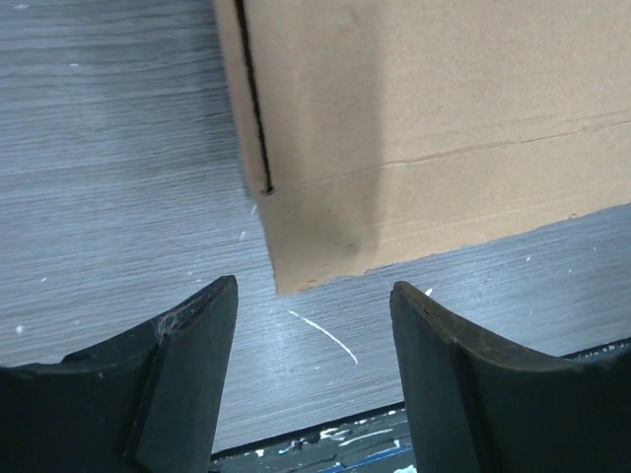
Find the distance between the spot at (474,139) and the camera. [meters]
0.139 meters

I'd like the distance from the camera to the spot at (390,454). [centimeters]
35.9 centimeters

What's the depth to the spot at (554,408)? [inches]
2.0 inches

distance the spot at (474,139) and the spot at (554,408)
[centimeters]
10.9 centimeters

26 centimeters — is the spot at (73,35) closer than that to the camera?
yes

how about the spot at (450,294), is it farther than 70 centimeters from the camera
no

